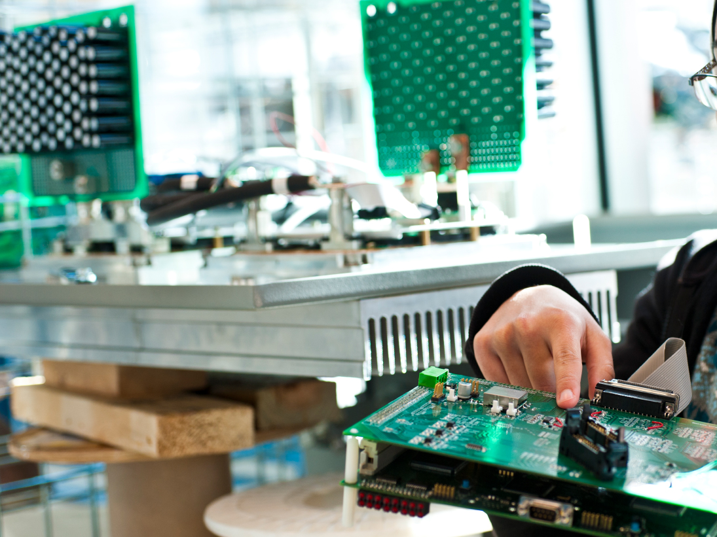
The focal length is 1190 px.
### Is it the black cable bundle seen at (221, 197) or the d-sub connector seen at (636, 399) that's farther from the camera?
The black cable bundle.

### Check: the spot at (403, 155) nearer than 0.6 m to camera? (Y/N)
N.

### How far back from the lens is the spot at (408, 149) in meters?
Approx. 1.38 m.

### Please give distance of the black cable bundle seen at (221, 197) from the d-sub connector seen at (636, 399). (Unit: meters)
Approx. 0.58 m.

